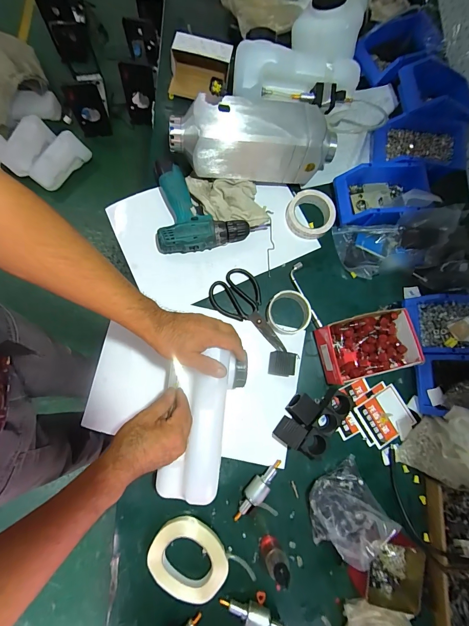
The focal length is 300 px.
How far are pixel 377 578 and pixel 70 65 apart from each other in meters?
2.166

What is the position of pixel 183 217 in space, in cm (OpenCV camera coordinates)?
(-10.3, -19.3, 61.5)

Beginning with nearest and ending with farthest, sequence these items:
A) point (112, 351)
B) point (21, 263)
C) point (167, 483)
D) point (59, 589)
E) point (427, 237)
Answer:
point (21, 263)
point (167, 483)
point (112, 351)
point (427, 237)
point (59, 589)

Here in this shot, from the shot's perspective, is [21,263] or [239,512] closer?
[21,263]

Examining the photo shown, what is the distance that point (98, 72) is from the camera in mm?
1432

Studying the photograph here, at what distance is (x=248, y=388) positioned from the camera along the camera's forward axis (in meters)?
0.602

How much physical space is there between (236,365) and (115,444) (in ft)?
0.708

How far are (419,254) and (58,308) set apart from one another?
1.340 meters

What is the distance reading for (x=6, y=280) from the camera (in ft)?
4.070

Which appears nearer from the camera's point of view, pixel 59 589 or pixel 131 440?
pixel 131 440

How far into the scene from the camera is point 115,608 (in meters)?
0.508

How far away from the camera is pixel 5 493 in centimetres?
52.5

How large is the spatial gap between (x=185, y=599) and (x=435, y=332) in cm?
65.6

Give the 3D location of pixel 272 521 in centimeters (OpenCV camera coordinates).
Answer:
(6.9, 38.0, 55.2)

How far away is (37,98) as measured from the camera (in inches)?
53.09

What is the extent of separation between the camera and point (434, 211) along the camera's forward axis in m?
0.626

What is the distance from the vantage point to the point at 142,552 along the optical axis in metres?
0.521

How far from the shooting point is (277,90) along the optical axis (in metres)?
0.632

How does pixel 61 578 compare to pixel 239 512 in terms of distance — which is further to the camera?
pixel 61 578

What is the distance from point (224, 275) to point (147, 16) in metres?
1.441

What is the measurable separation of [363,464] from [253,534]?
0.799 ft

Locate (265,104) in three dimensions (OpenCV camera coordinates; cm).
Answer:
(6.2, -40.7, 59.2)

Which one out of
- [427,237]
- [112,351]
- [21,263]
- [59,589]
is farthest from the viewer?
[59,589]
